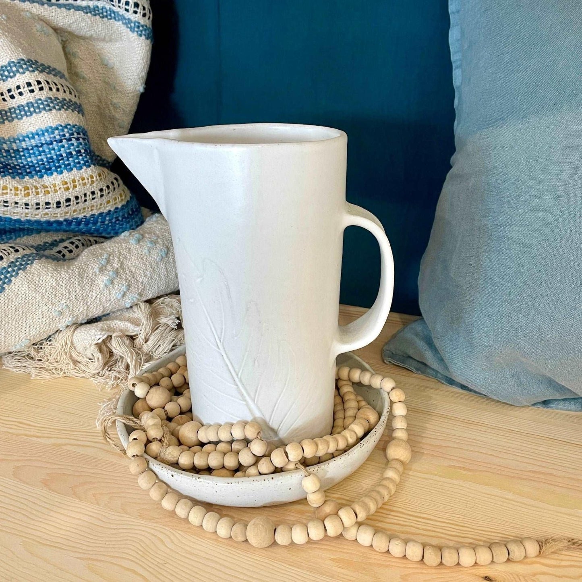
Tell me how far it is between the pitcher handle seen at (384, 292) and the white ceramic pitcher seen at (259, 265).
Straight line: 10.2 cm.
How long do you think the white ceramic pitcher seen at (259, 265) is?
It comes to about 21.8 cm.
